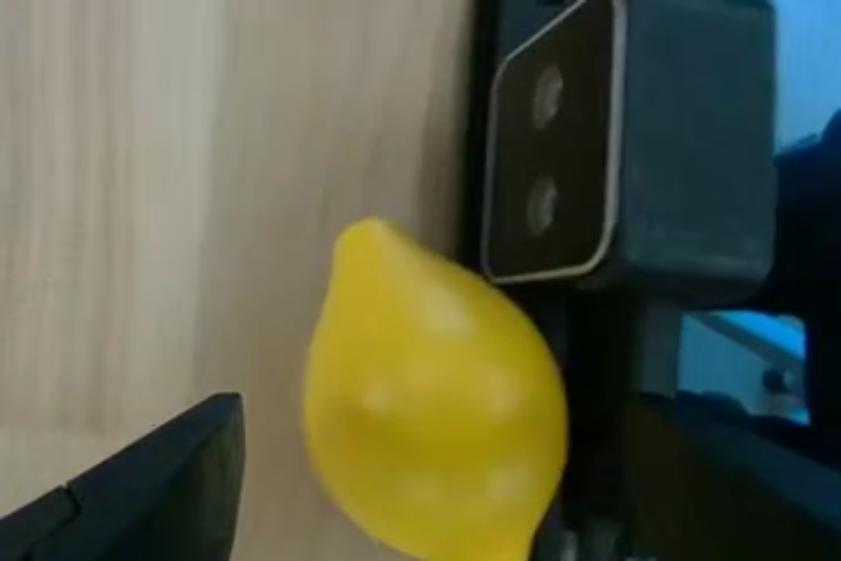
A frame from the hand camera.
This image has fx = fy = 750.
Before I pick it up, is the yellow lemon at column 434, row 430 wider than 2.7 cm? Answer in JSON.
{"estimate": true}

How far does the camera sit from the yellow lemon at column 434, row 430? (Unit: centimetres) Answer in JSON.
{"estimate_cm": 11.3}

